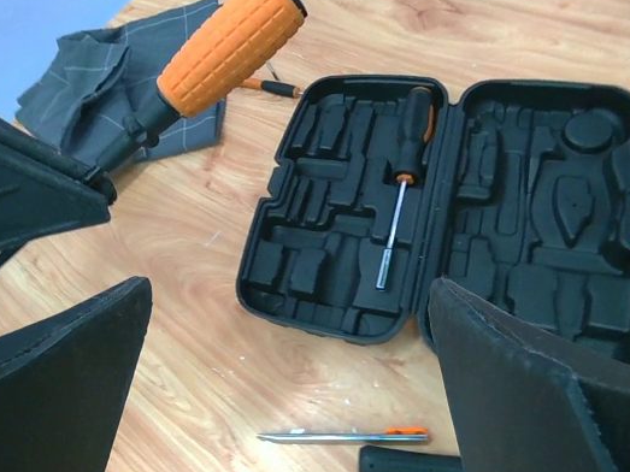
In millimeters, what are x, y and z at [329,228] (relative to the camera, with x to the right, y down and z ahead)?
(13, -7, 415)

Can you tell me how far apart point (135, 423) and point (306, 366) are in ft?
0.506

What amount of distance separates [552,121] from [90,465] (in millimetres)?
431

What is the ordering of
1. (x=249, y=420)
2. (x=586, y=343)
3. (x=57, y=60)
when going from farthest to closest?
(x=57, y=60) > (x=249, y=420) > (x=586, y=343)

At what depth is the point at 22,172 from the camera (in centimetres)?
18.3

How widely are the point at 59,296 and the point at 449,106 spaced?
42.3 cm

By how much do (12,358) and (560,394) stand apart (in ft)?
0.309

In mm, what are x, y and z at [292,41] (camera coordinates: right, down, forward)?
(-27, -232, 553)

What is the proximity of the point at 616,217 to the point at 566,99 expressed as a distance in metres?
0.119

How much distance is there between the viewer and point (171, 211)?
484 millimetres

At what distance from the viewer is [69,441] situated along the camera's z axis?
0.099m

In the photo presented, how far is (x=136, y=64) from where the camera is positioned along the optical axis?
589 mm

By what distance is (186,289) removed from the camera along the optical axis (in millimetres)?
439

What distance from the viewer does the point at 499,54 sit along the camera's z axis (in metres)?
0.469

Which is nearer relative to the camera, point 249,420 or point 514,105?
point 249,420

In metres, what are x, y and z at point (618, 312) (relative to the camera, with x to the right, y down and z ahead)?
(0.203, 0.051, 0.315)

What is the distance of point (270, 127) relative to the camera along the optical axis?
0.501 m

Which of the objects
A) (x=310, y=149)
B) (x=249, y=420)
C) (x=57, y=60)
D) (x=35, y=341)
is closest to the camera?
(x=35, y=341)

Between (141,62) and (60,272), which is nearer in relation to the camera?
(60,272)

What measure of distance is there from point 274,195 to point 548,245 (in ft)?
0.750

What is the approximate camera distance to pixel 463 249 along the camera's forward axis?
1.200 feet

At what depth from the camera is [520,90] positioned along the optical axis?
0.411 metres

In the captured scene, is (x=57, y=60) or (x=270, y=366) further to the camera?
(x=57, y=60)
